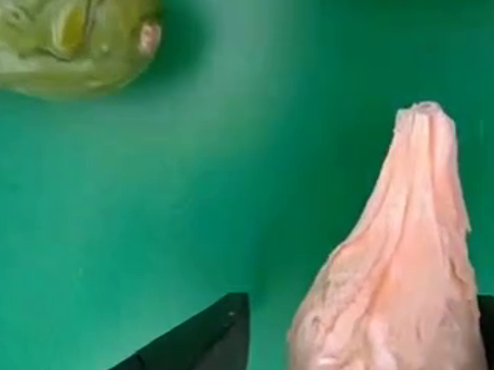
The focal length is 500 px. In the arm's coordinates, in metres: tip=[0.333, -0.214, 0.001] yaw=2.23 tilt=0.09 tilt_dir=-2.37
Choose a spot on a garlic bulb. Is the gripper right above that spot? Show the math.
Garlic bulb: at (383, 341)
Spot straight below the gripper: (343, 317)
Gap right in the picture ~ 0.005 m
Gap up in the picture ~ 0.006 m (measured parallel to the ground, though from here the point appears below the landing spot)
Picture right, in the arm's axes = (cos(yaw), sin(yaw)) = (cos(2.23), sin(2.23)) = (-0.612, 0.790)
Picture up, in the arm's axes = (-sin(yaw), cos(yaw)) = (-0.790, -0.612)
Move = gap right * picture right + gap up * picture up = 0.005 * (-0.612, 0.790) + 0.006 * (-0.790, -0.612) = (-0.008, 0.000) m
New position = tip + move = (0.333, -0.214) + (-0.008, 0.000) = (0.325, -0.214) m
Length of the move = sqrt((-0.008)**2 + 0.000**2) = 0.008 m
Lined up (within 0.02 m)? 0.008 < 0.02, so yes
